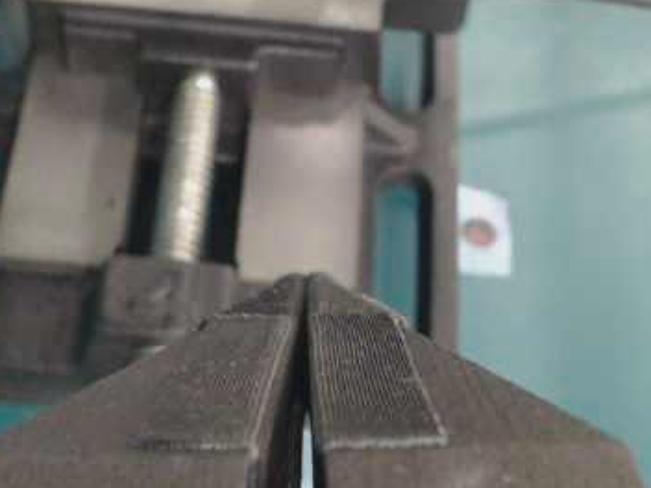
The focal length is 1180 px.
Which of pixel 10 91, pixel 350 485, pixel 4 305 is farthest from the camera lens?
pixel 10 91

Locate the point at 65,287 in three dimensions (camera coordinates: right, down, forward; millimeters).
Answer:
(-67, 11, 304)

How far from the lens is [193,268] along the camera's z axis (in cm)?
28.5

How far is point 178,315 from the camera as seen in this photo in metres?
0.278

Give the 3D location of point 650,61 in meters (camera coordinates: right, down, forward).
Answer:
(0.109, -0.061, 0.395)

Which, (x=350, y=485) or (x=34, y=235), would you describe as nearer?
(x=350, y=485)

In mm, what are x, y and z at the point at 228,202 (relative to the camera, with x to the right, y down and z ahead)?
(-28, -12, 338)

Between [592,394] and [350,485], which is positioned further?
[592,394]

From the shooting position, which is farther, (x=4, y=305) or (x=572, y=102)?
(x=572, y=102)

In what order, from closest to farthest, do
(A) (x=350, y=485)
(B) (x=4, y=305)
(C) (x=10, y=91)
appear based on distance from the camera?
1. (A) (x=350, y=485)
2. (B) (x=4, y=305)
3. (C) (x=10, y=91)

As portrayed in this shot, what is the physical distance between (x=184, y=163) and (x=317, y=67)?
0.157ft

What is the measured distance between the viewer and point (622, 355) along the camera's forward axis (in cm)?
34.0

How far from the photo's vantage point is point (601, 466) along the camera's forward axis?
0.090 m

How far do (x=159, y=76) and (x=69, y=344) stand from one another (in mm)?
79

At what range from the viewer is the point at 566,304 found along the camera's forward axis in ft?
1.137

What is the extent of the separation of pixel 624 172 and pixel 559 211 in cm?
2.7

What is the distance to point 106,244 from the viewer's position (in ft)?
1.009

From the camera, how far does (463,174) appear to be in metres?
0.365

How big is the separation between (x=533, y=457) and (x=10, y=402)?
0.804 ft

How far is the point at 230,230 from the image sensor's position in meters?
0.335

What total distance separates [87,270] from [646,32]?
212mm

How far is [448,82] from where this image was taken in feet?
1.222

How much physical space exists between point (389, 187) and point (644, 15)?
0.119 m
